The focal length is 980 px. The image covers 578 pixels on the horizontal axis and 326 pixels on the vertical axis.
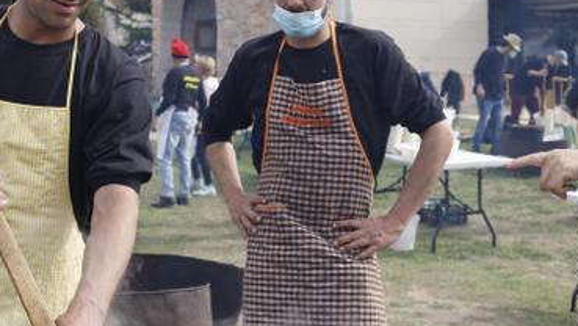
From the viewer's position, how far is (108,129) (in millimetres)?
2241

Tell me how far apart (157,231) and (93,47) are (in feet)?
25.1

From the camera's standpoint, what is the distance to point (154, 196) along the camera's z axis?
40.5 ft

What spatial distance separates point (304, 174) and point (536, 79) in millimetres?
16050

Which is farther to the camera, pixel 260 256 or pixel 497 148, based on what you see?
pixel 497 148

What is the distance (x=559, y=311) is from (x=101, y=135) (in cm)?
523

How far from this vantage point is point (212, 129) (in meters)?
3.41

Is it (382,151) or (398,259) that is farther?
(398,259)

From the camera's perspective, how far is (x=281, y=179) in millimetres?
3044

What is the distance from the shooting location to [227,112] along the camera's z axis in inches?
131

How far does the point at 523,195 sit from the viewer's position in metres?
12.0

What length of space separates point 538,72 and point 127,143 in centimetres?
1672

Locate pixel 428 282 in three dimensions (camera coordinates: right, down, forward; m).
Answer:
(1.10, 0.95, 7.66)

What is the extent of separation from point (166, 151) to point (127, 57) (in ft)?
31.2

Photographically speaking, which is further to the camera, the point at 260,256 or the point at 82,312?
the point at 260,256

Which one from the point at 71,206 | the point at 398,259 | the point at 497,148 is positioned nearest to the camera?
the point at 71,206

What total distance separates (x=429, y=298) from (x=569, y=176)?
519 centimetres

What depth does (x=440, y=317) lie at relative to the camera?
658cm

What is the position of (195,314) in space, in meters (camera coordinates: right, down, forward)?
(-0.34, 0.55, 3.54)

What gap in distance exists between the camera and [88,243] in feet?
7.05

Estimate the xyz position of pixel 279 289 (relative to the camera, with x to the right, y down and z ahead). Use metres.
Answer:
(-0.03, 0.39, 3.01)

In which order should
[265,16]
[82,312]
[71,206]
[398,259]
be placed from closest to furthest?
[82,312] < [71,206] < [398,259] < [265,16]

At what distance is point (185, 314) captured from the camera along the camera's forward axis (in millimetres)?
3509
